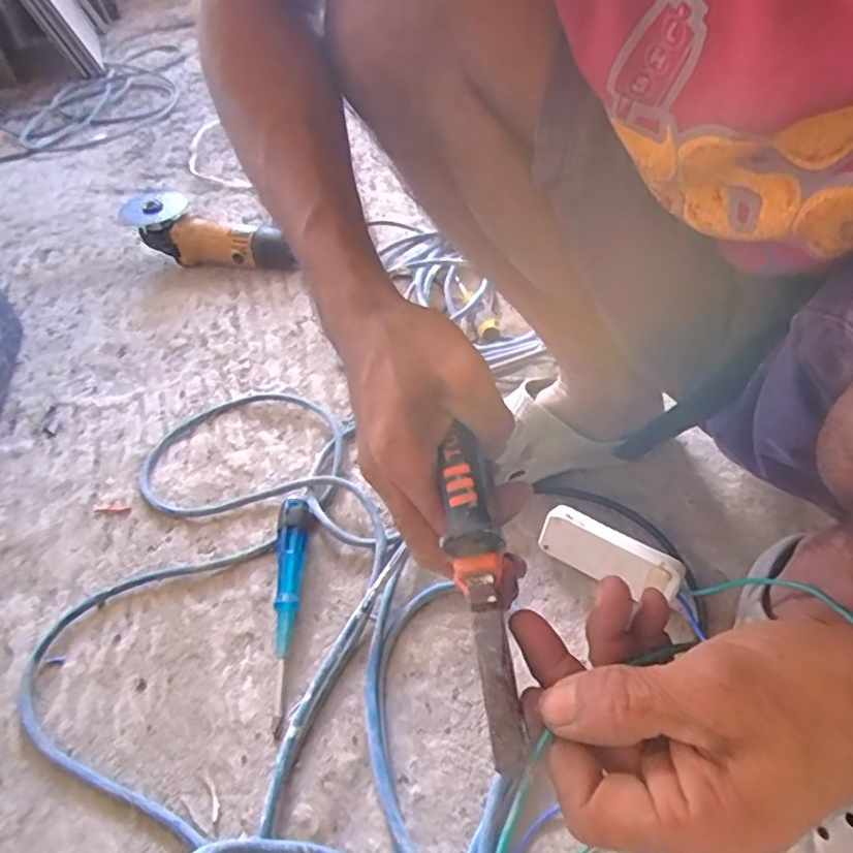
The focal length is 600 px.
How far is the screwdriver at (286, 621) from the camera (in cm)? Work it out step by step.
Opposite edges: (296, 497), (277, 739)
Real size across the line of sight ≈ 20.5 cm
Size in pixels = √((296 − 277)² + (739 − 497)²) = 243 px
Distance from the camera = focal length × real size ÷ size in pixels = 600 × 20.5 ÷ 243 = 50.6 cm
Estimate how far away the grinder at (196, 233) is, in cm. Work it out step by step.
Opposite edges: (121, 206), (293, 269)
Real size across the line of sight ≈ 26.8 cm
Size in pixels = √((293 − 121)² + (269 − 206)²) = 183 px
Distance from the camera = focal length × real size ÷ size in pixels = 600 × 26.8 ÷ 183 = 87.9 cm
